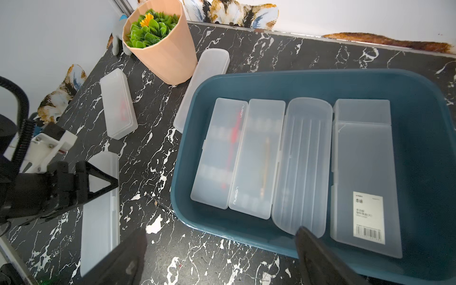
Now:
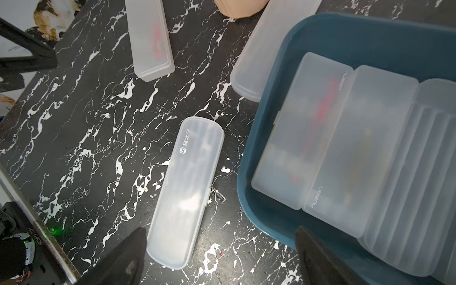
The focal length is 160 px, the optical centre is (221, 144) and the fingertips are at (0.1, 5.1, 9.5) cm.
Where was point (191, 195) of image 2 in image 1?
[154, 219]
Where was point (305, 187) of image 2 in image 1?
[229, 190]
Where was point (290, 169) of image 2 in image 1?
[218, 179]
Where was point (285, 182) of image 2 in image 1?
[215, 190]
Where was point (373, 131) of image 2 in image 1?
[266, 140]
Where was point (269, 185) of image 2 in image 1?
[203, 195]
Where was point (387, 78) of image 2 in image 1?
[267, 104]
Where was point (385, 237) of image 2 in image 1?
[287, 214]
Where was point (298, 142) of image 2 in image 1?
[221, 158]
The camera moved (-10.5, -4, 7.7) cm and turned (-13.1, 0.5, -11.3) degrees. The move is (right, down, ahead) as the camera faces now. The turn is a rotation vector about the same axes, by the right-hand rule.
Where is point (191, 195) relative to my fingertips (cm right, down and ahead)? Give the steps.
Match in image 1: (154, 219)
Lens distortion: small
Without the rotation = (154, 219) rotated by (13.1, -0.5, 11.3) degrees = (148, 165)
Shift in x = 148 - 191 = -43 px
Pixels from centre = 148 - 221 = -73 px
Depth = (focal length * move right - pixels from centre * move ahead) / shift = (160 * (-10.5) - (-73) * 7.7) / (-43) = (-1680 - (-562.1)) / (-43) = -1117.9 / (-43) = 26.0 cm
Right of the camera: about -4.7 cm
Down from the camera: about 7.7 cm
From the fingertips = (right, down, depth) - fingertips = (-4.7, 7.7, 26.0) - (0.1, 5.1, 9.5) = (-4.8, 2.6, 16.5) cm
Between the fingers? no
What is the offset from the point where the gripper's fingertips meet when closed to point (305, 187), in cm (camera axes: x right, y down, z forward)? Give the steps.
Match in image 1: (229, 190)
Lens distortion: small
Without the rotation = (229, 190) rotated by (13.1, -0.5, 11.3) degrees = (222, 153)
Shift in x = 222 - 305 = -83 px
Pixels from centre = 222 - 221 = 1 px
Depth = (focal length * move right - pixels from centre * move ahead) / shift = (160 * (-10.5) - 1 * 7.7) / (-83) = (-1680 - 7.7) / (-83) = -1687.7 / (-83) = 20.3 cm
Right of the camera: about 10.7 cm
Down from the camera: about 5.2 cm
From the fingertips = (right, down, depth) - fingertips = (10.7, 5.2, 20.3) - (0.1, 5.1, 9.5) = (10.6, 0.1, 10.8) cm
Between the fingers? no
